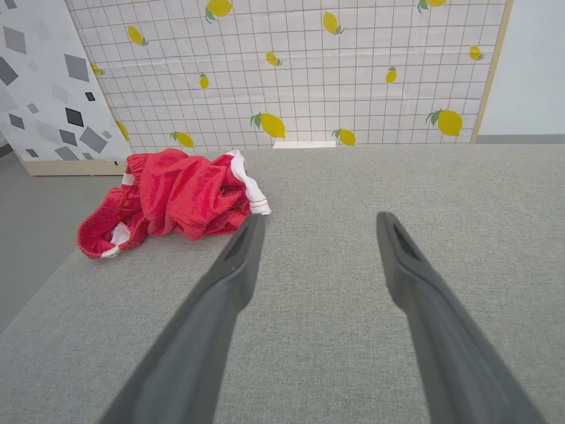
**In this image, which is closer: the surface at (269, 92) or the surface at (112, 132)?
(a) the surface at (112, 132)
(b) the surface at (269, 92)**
(b) the surface at (269, 92)

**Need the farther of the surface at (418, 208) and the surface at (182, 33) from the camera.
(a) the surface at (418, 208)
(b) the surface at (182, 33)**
(b) the surface at (182, 33)

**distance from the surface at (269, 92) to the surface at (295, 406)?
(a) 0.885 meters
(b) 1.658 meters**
(a) 0.885 meters

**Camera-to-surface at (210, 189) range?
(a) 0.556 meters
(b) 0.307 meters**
(b) 0.307 meters

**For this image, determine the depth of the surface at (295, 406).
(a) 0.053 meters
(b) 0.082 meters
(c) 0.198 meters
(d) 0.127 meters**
(c) 0.198 meters

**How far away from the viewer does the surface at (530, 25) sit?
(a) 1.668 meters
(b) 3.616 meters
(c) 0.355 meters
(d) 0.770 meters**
(d) 0.770 meters

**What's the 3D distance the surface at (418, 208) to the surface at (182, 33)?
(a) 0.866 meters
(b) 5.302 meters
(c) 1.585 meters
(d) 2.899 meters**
(a) 0.866 meters

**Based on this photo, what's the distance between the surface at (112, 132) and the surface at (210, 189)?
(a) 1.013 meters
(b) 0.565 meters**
(a) 1.013 meters

